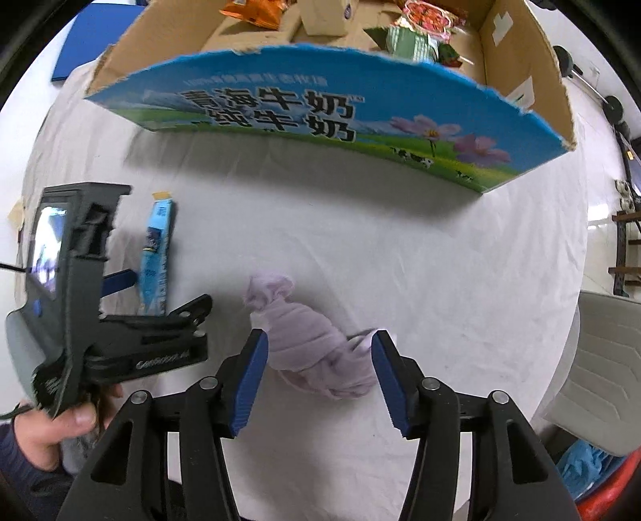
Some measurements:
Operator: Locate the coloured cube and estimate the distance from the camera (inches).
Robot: I don't see the coloured cube anywhere in the frame.
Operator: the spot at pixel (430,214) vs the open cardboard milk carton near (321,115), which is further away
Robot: the spot at pixel (430,214)
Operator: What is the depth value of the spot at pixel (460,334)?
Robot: Its depth is about 6.4 inches.
